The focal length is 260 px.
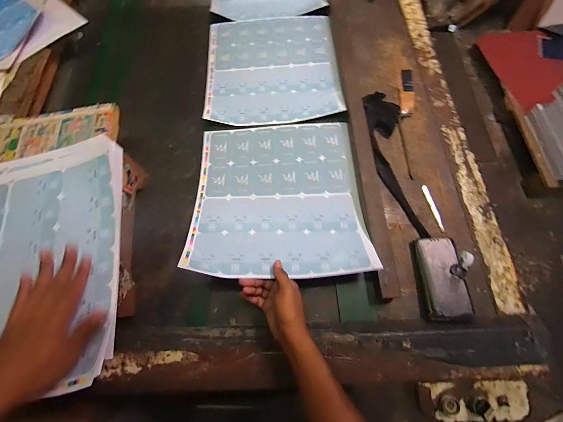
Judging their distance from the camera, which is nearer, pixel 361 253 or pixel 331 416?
pixel 331 416

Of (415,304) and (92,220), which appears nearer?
(92,220)

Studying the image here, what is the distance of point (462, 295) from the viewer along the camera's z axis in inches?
19.19

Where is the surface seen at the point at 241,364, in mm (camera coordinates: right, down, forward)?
(-71, 271, 466)

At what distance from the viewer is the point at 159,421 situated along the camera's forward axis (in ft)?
1.755

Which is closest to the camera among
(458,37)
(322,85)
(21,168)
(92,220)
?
(92,220)

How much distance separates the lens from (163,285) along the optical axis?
1.776ft

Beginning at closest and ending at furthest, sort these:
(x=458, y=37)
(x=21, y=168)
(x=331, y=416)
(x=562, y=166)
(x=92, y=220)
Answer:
(x=331, y=416) < (x=92, y=220) < (x=21, y=168) < (x=562, y=166) < (x=458, y=37)

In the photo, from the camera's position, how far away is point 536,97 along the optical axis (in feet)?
4.580

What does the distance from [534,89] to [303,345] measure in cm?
192.6

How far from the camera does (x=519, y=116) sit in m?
1.472

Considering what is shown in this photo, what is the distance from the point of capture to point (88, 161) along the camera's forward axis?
0.453 metres

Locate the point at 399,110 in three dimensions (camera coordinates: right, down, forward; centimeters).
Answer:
(30.1, -25.6, 67.3)

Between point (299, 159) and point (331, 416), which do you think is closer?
point (331, 416)

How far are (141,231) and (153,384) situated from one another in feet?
0.992

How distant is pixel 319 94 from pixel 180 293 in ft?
1.948

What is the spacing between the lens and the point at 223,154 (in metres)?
0.649

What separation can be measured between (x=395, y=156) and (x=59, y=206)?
0.677 metres

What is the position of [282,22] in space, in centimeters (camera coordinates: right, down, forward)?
(0.2, -57.9, 80.8)

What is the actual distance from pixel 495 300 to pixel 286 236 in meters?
0.417

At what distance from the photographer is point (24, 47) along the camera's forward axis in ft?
2.232

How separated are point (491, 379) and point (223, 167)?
661mm

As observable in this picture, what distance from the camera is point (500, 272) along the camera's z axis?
20.75 inches
